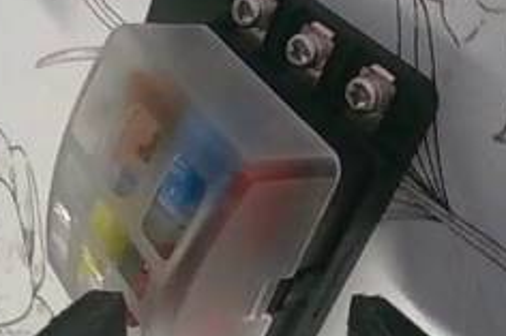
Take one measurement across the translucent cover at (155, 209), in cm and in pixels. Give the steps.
Real size ≈ 5.1 cm
Edges: (57, 162), (292, 275)
Apparent size = √((292 - 57)² + (275 - 162)²) = 261 px
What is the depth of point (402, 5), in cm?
14.9
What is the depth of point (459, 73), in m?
0.143
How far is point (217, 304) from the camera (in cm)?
14.8
